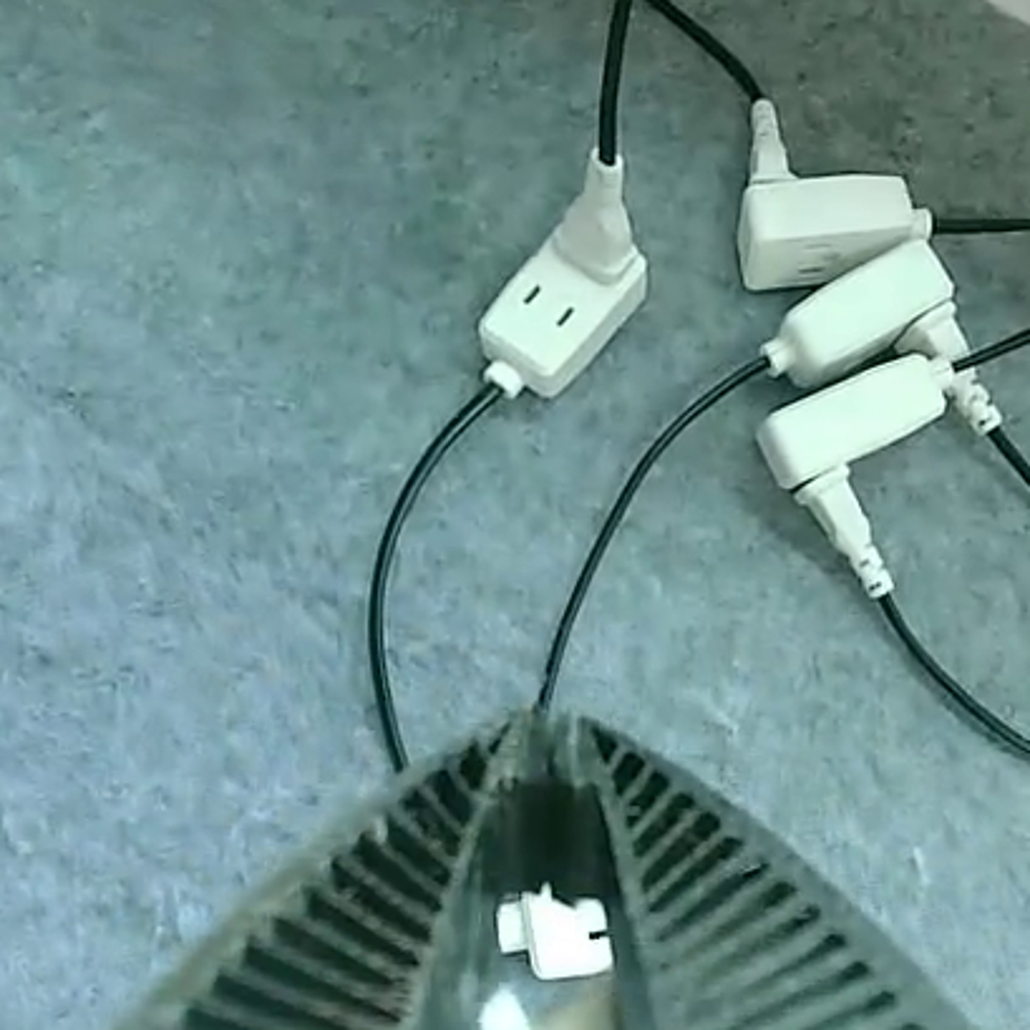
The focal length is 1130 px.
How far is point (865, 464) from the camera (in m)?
0.34
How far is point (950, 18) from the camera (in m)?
0.38
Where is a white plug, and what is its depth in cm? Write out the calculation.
Position in the image: (577, 288)
Opposite edges: (506, 391), (626, 214)
Size in the image = sqrt((626 - 506)^2 + (391 - 214)^2) = 214 px
True size: about 6.1 cm
Depth = focal length * true size / size in the image = 1130 * 6.1 / 214 = 32.2 cm
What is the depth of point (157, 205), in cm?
35.4
